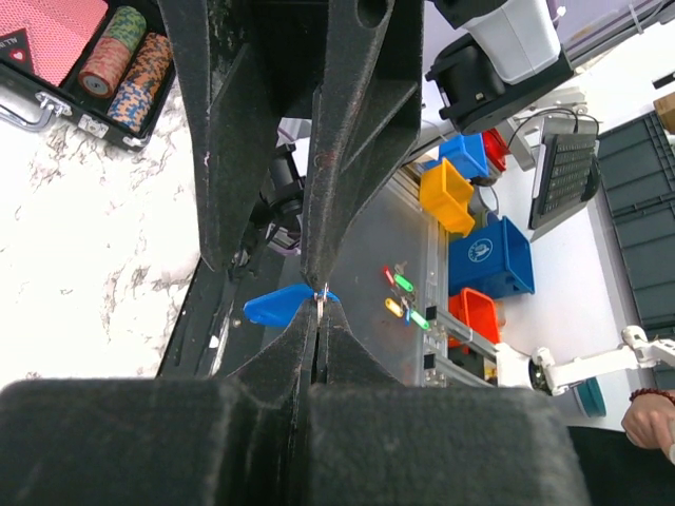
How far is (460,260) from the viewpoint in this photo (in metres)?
2.484

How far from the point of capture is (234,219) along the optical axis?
0.142 meters

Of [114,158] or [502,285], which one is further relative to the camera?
[502,285]

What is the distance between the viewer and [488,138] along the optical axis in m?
1.384

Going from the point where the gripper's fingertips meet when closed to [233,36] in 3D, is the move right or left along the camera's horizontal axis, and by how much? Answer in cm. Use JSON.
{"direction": "left", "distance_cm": 2.7}

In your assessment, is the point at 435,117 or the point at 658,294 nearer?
the point at 435,117

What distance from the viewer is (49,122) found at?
0.477m

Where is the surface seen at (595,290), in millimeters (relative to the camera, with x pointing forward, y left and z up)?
(2155, -1342, -170)

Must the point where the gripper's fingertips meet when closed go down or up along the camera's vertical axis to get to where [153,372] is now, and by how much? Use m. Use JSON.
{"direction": "down", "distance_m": 0.115}

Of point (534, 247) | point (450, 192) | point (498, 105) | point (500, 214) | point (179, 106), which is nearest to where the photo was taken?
point (498, 105)

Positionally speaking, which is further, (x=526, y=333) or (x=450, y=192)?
(x=526, y=333)

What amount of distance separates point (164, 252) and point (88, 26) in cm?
30.2

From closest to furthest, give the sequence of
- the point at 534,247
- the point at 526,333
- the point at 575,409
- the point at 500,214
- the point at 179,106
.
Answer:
1. the point at 179,106
2. the point at 575,409
3. the point at 526,333
4. the point at 534,247
5. the point at 500,214

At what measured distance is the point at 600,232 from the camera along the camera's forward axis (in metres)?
2.266

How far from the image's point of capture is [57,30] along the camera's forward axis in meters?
0.486

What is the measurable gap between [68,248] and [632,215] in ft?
8.282

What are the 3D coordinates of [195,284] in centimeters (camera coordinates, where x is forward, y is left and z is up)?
(54.9, 19.3, -3.5)

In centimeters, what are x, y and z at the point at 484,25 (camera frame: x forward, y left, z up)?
(31.5, -11.1, 17.9)

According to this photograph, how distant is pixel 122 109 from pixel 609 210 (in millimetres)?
2489

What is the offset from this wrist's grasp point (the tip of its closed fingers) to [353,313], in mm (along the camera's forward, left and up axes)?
(599, -31, -82)

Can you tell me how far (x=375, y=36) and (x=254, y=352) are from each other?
527mm

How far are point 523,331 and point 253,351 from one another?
214.2 cm

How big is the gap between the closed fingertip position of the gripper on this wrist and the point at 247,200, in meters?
0.048

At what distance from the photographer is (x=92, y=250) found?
0.470 m

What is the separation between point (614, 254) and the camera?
7.077 ft

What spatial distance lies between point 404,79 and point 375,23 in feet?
0.128

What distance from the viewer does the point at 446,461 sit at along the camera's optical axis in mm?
30
